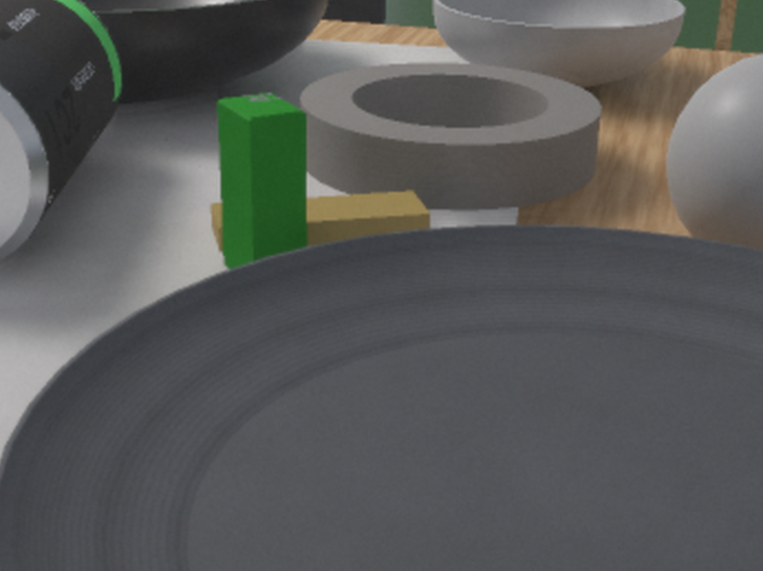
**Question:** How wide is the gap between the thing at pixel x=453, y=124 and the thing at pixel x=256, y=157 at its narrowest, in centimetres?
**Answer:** 6

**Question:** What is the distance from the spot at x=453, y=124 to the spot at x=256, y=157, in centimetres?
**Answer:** 18

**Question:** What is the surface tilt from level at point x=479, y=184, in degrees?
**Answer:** 90

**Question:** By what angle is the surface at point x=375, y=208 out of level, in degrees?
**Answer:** 2

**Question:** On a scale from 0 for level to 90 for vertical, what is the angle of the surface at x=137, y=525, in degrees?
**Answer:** 22

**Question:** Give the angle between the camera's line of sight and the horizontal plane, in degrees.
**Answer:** 24

